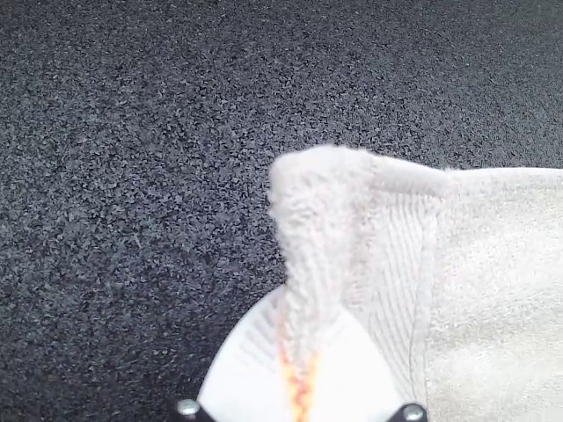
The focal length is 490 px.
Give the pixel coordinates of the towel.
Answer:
[493,264]

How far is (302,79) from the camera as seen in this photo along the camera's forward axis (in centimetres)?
22.2

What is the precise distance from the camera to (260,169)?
0.199m

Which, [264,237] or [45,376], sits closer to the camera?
[45,376]

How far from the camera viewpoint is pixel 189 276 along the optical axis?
0.175 meters

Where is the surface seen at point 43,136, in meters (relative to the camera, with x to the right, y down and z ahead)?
(-0.110, -0.034, 0.171)

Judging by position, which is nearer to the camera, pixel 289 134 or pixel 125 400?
pixel 125 400

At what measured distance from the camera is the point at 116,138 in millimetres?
182

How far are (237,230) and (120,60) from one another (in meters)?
0.096

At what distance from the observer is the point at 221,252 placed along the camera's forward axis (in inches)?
7.16

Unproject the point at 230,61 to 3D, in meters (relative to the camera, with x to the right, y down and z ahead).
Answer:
(-0.035, -0.073, 0.212)

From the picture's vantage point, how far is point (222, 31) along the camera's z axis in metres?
0.217

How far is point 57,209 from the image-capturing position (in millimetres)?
165

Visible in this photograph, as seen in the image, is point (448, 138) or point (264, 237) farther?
point (448, 138)

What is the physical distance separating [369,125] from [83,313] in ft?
0.502

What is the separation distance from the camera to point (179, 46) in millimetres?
206

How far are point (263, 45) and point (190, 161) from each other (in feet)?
0.242

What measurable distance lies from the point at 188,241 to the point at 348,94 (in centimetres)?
10.6
